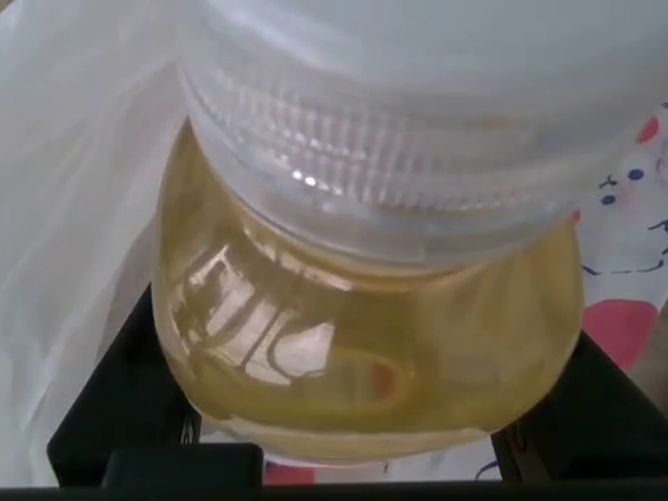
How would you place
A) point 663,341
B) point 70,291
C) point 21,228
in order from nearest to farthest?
point 21,228
point 70,291
point 663,341

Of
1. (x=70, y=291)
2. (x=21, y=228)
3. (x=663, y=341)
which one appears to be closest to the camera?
(x=21, y=228)

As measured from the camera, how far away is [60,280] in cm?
16.6

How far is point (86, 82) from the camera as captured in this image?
150 millimetres

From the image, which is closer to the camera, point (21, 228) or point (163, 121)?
point (21, 228)

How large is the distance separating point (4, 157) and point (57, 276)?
51 millimetres

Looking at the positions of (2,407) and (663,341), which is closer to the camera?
(2,407)

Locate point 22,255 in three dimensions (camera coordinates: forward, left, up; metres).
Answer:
(0.146, 0.107, -0.002)

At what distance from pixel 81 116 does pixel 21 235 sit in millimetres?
46

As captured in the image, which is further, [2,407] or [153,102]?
[153,102]

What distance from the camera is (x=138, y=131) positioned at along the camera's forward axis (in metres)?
0.18

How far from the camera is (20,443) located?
150 mm

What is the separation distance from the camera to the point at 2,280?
14.1 centimetres

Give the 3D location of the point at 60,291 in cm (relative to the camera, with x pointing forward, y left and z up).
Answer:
(16.7, 10.6, -1.6)

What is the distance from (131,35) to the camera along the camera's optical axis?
0.522 ft

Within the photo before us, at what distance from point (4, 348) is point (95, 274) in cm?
4.5

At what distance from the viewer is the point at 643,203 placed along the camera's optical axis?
0.18 m

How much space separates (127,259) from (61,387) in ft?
0.20

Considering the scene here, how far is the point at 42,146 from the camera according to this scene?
0.465ft

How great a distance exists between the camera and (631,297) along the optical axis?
152 millimetres

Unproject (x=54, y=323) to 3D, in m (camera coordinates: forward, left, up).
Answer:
(0.167, 0.108, -0.028)

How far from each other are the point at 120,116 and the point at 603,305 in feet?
0.59
